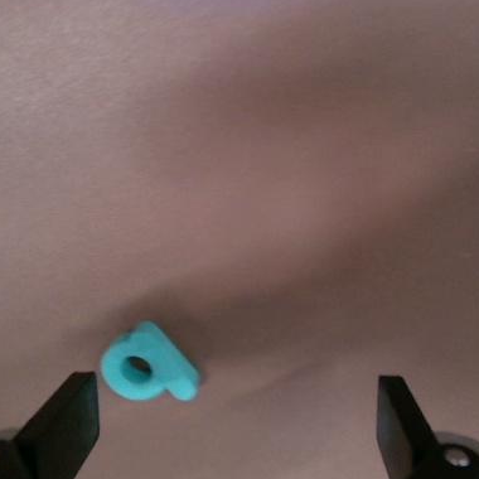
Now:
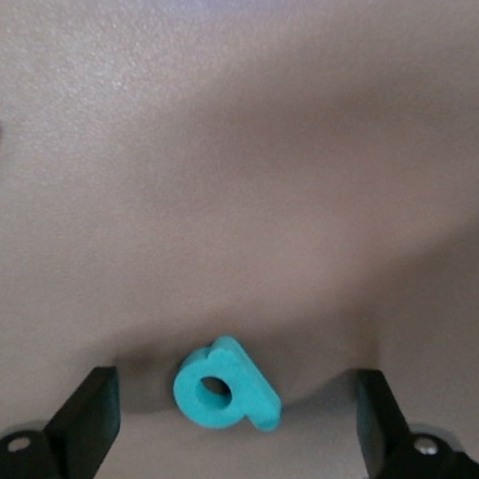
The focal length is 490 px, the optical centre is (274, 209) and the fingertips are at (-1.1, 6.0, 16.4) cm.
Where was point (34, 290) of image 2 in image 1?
out of view
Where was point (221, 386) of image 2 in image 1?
[143, 364]
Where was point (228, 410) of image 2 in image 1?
[150, 384]
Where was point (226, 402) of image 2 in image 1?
[148, 377]
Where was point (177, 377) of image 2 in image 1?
[102, 358]
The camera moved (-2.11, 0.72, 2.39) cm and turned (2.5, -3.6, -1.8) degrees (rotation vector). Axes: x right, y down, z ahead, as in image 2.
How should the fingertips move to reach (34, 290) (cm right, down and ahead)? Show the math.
In image 1: out of view, so can't triangulate
Depth ≈ 14.9 cm
Right of the camera = (x - centre x) * depth / focal length = (34 - 274) * 14.9 / 490 = -7.3 cm
Down from the camera = (y - centre y) * depth / focal length = (290 - 209) * 14.9 / 490 = 2.5 cm
From the fingertips = (right, down, depth) - fingertips = (-7.3, 2.5, 14.9) - (-1.1, 6.0, 16.4) = (-6.2, -3.5, -1.5) cm
Between the fingers? no
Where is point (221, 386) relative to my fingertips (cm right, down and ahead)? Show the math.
In image 1: (143, 364)
Lens distortion: small
Without the rotation = (143, 364) rotated by (-2.5, 3.6, 1.8) degrees = (169, 382)
Parallax in x = 169 - 221 = -52 px
Pixels from centre = 169 - 274 = -105 px
Depth = (focal length * move right - pixels from centre * move ahead) / parallax = (490 * (-2.11) - (-105) * 2.39) / (-52) = (-1033.9 - (-250.95)) / (-52) = -782.95 / (-52) = 15.1 cm
Right of the camera = (x - centre x) * depth / focal length = (221 - 274) * 15.1 / 490 = -1.6 cm
Down from the camera = (y - centre y) * depth / focal length = (386 - 209) * 15.1 / 490 = 5.5 cm
From the fingertips = (right, down, depth) - fingertips = (-1.6, 5.5, 15.1) - (-1.1, 6.0, 16.4) = (-0.5, -0.5, -1.3) cm
Between the fingers? yes
